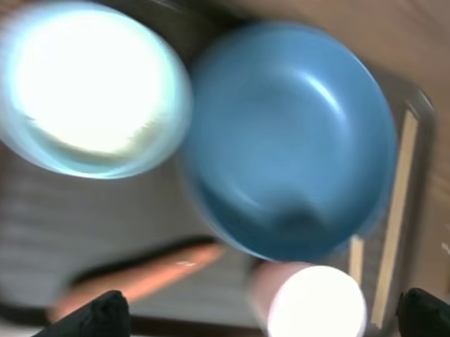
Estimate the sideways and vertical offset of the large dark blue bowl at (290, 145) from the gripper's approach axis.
Right 1.1 inches, then down 1.5 inches.
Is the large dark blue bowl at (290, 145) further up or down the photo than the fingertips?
Up.
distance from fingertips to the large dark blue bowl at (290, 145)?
Roughly 10.0 inches.
